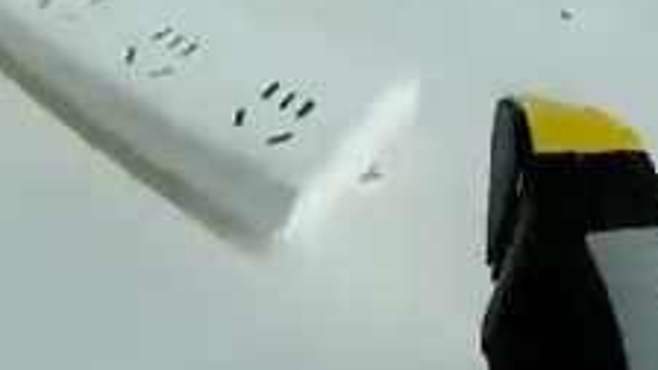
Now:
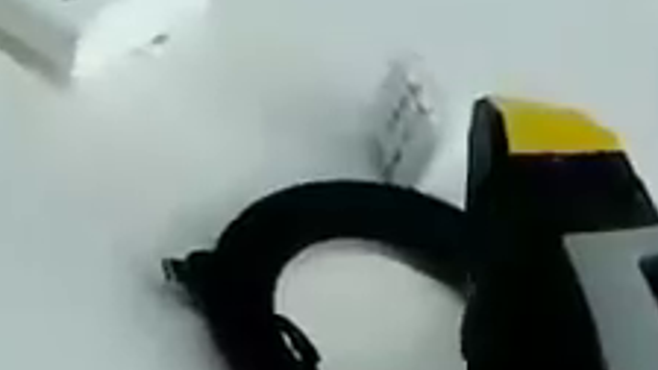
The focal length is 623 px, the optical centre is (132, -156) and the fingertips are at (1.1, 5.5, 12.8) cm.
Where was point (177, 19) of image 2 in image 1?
[384, 145]
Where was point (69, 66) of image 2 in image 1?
[274, 226]
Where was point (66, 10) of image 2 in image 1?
[272, 156]
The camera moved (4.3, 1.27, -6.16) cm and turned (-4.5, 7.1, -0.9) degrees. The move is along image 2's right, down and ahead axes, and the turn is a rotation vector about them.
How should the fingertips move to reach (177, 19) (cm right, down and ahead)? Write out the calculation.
In image 1: (384, 145)
Lens distortion: too large to triangulate
Depth ≈ 26.8 cm
Right of the camera ≈ 2.0 cm
Down from the camera ≈ 7.7 cm
From the fingertips = (right, down, depth) - fingertips = (2.0, 7.7, 26.8) - (1.1, 5.5, 12.8) = (0.9, 2.2, 14.0) cm
Between the fingers? no
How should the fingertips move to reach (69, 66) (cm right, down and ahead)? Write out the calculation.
In image 1: (274, 226)
Lens distortion: too large to triangulate
Depth ≈ 21.9 cm
Right of the camera ≈ -2.3 cm
Down from the camera ≈ 8.2 cm
From the fingertips = (right, down, depth) - fingertips = (-2.3, 8.2, 21.9) - (1.1, 5.5, 12.8) = (-3.4, 2.7, 9.1) cm
Between the fingers? no
